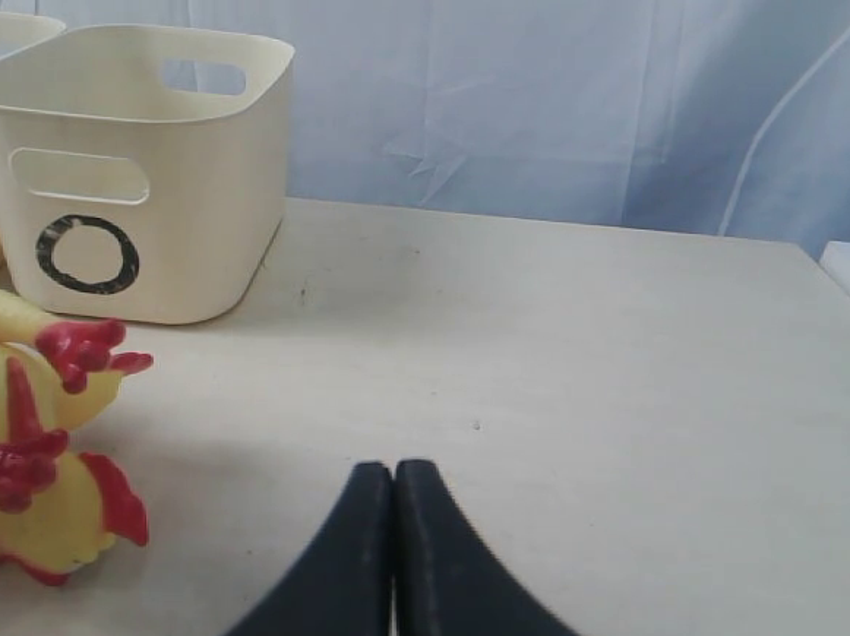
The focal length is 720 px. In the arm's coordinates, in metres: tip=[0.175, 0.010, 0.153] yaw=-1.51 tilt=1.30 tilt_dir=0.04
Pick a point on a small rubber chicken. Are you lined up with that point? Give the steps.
Small rubber chicken: at (8, 483)
Spot straight below the gripper: below the picture
Offset right in the picture ≈ -0.120 m
Offset up in the picture ≈ 0.088 m
Picture right, in the arm's axes = (cos(yaw), sin(yaw)) = (cos(-1.51), sin(-1.51)) = (0.061, -0.998)
Picture up, in the arm's axes = (-sin(yaw), cos(yaw)) = (0.998, 0.061)
Move = offset right × picture right + offset up × picture up = -0.120 × (0.061, -0.998) + 0.088 × (0.998, 0.061) = (0.081, 0.125) m
New position = tip + move = (0.175, 0.010) + (0.081, 0.125) = (0.256, 0.135) m
Length of the move = √(0.081² + 0.125²) = 0.149 m
Lined up (within 0.02 m)? 0.149 ≥ 0.02, so no
